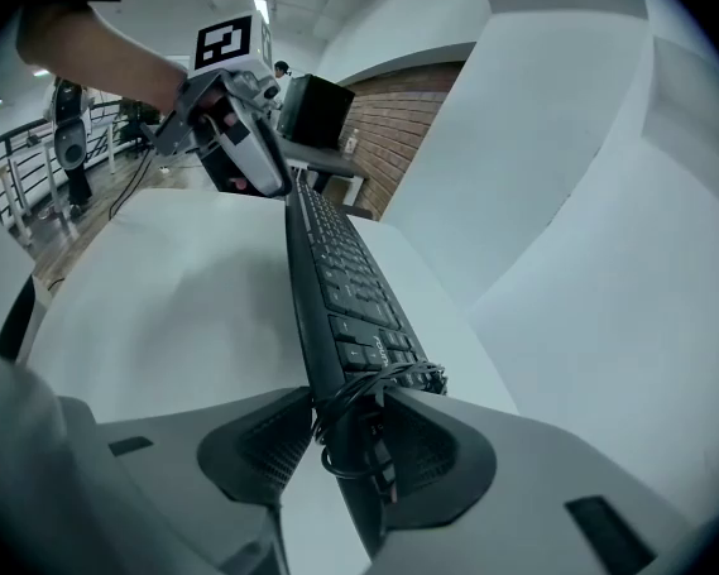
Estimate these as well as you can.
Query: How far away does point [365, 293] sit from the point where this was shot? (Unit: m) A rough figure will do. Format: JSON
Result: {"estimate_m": 0.15}
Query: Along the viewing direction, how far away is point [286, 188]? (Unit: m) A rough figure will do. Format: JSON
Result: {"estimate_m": 0.17}
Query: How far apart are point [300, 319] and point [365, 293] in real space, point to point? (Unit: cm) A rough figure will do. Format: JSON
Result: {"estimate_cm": 6}
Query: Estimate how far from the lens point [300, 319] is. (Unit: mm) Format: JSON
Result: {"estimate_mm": 118}
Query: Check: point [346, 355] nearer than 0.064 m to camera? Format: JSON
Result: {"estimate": false}
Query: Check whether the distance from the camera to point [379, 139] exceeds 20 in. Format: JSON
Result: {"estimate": true}
